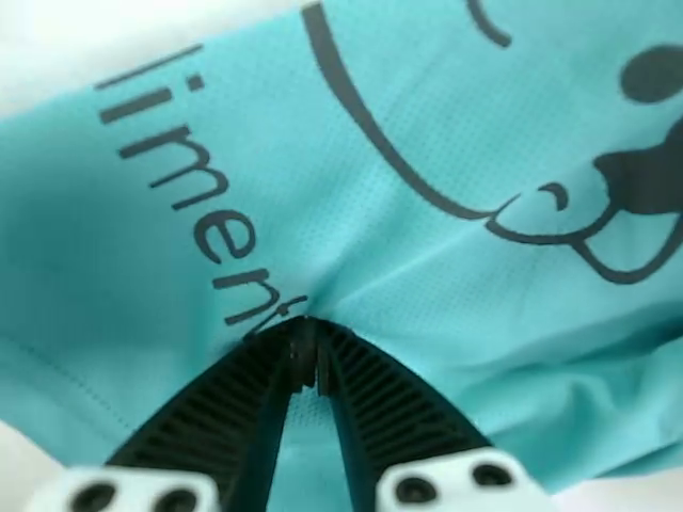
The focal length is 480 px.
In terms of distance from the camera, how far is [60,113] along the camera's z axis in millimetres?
94

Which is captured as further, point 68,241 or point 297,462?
point 297,462

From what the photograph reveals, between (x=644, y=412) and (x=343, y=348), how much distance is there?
0.094 m

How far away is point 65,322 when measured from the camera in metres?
0.117

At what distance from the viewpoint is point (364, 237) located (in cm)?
11.5

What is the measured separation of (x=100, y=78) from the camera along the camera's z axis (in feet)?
0.310

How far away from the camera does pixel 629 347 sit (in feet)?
0.475

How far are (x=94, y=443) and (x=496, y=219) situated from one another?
0.398 feet

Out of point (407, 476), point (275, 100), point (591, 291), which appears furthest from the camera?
point (591, 291)

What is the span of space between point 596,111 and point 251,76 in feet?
0.243

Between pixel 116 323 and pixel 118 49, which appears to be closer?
pixel 118 49

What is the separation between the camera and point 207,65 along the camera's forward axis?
92 millimetres

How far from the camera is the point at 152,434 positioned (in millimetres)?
88

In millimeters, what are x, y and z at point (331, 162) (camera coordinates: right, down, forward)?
(-2, -20, 105)

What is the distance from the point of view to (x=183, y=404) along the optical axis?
9.5cm

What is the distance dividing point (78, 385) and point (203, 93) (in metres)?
0.082

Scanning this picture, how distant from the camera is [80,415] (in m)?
0.127

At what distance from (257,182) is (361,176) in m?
0.023

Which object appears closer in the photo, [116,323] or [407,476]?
[407,476]

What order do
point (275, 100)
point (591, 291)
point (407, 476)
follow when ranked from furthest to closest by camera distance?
point (591, 291) > point (275, 100) > point (407, 476)

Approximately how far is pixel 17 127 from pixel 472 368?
0.416 feet

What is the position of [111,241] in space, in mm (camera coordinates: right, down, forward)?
(-52, -3, 109)

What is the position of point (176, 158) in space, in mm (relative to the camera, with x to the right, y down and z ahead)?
(-34, -20, 99)
